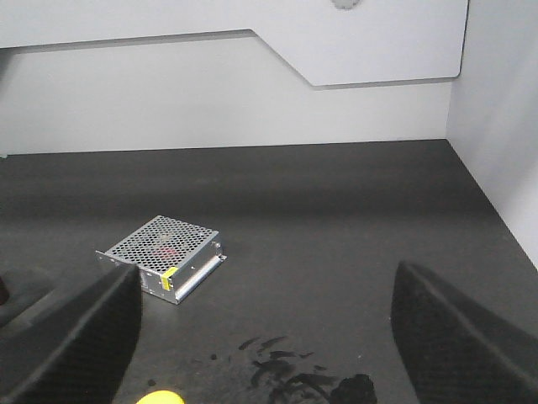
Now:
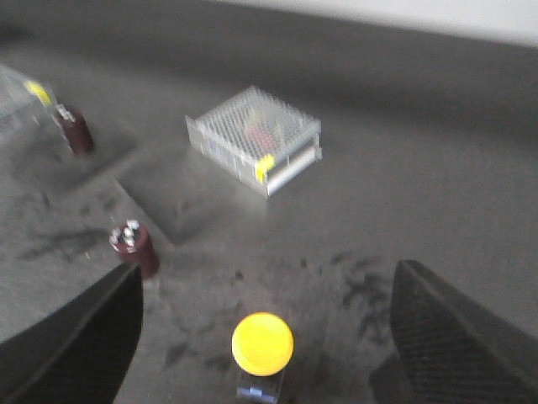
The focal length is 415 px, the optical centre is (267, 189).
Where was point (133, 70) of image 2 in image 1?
[51, 224]
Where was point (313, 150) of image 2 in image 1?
[216, 255]
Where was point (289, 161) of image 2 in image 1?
[194, 267]
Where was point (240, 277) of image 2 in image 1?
[153, 384]
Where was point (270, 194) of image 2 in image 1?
[180, 299]
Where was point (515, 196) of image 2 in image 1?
[391, 258]
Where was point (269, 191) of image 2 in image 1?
[178, 297]
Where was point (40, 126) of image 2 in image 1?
out of view
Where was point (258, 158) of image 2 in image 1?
[163, 270]
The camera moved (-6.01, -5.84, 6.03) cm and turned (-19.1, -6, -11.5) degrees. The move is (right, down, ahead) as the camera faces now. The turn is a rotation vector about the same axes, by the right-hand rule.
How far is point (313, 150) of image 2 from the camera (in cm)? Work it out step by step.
In image 1: (216, 255)
Lens distortion: small
Without the rotation = (216, 255) rotated by (19.1, 6, 11.5) degrees = (262, 109)
Disparity in x = 262 - 313 = -51 px
Pixels from centre = 262 - 267 = -5 px
Depth = (focal length * move right - pixels from centre * move ahead) / disparity = (415 * (-6.01) - (-5) * 6.03) / (-51) = (-2494.15 - (-30.15)) / (-51) = -2464 / (-51) = 48.3 cm
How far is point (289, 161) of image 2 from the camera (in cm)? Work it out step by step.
In image 1: (194, 267)
Lens distortion: small
Without the rotation = (194, 267) rotated by (19.1, 6, 11.5) degrees = (238, 116)
Disparity in x = 238 - 289 = -51 px
Pixels from centre = 238 - 267 = -29 px
Depth = (focal length * move right - pixels from centre * move ahead) / disparity = (415 * (-6.01) - (-29) * 6.03) / (-51) = (-2494.15 - (-174.87)) / (-51) = -2319.28 / (-51) = 45.5 cm
